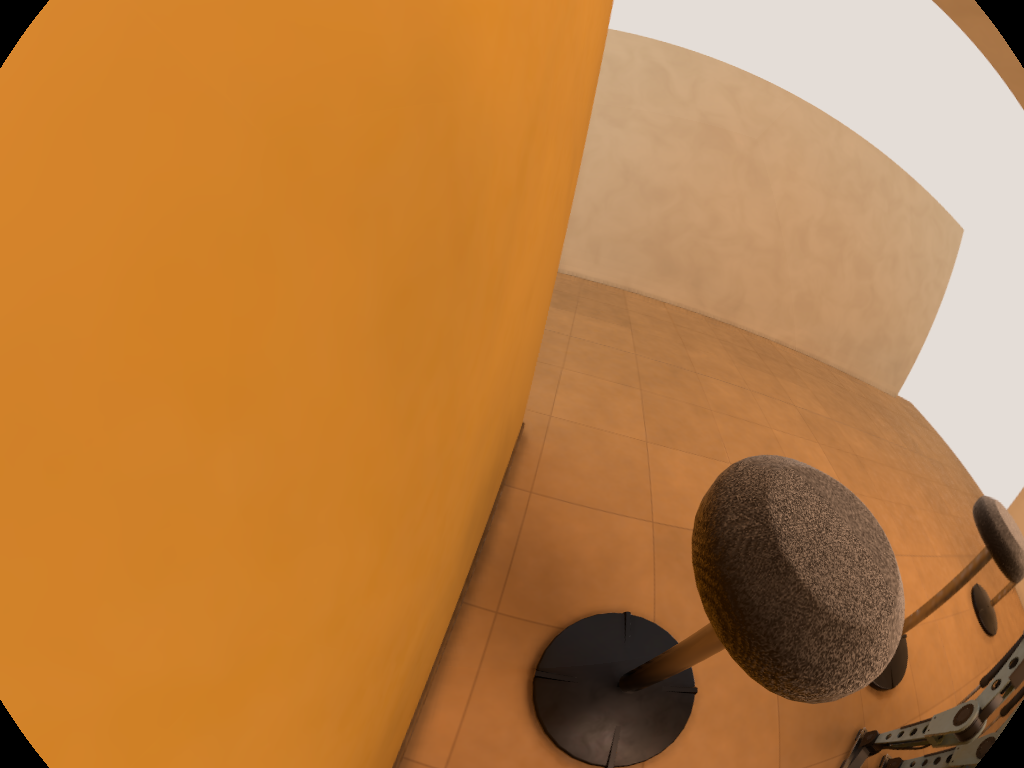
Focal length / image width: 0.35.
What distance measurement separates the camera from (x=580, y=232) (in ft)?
11.036

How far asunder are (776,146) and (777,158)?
12.7cm

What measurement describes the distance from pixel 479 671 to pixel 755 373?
2797 mm

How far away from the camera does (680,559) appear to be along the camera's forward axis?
3.323ft

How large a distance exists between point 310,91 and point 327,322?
0.226 ft

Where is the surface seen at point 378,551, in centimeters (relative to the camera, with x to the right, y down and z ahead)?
(-8.1, 10.1, 19.3)

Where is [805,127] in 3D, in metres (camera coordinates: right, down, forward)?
(2.936, -2.566, 2.108)

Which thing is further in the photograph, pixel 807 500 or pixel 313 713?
pixel 807 500

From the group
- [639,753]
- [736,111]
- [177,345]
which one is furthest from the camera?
[736,111]

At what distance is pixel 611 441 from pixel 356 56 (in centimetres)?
153.0

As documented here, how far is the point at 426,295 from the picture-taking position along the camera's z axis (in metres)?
0.175

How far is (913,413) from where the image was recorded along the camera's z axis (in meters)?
2.814

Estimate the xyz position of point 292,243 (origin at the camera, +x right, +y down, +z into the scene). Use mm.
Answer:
(-56, -36, 76)

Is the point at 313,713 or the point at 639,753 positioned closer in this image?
the point at 313,713

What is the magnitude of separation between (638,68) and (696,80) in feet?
1.873

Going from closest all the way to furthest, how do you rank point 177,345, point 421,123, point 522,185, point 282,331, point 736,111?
point 177,345 < point 282,331 < point 421,123 < point 522,185 < point 736,111

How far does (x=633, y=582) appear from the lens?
93.2 centimetres

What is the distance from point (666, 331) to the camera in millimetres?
2763

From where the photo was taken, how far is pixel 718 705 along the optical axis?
1.912 feet

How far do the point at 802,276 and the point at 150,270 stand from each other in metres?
4.437

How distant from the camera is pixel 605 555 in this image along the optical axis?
100.8cm

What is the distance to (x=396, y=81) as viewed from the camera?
3.36 inches

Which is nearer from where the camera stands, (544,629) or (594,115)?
(544,629)
